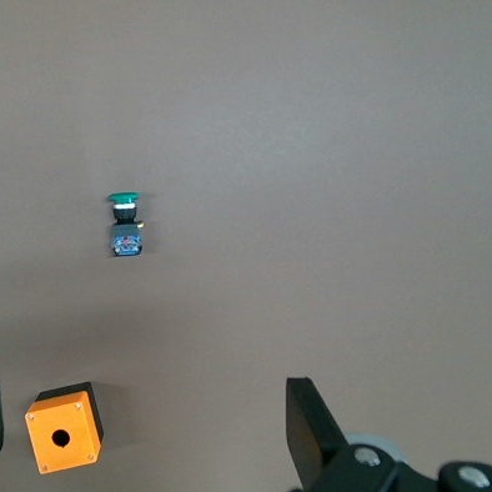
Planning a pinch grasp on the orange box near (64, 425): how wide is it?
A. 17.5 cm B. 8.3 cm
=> B
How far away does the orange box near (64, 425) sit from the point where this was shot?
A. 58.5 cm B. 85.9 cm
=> A
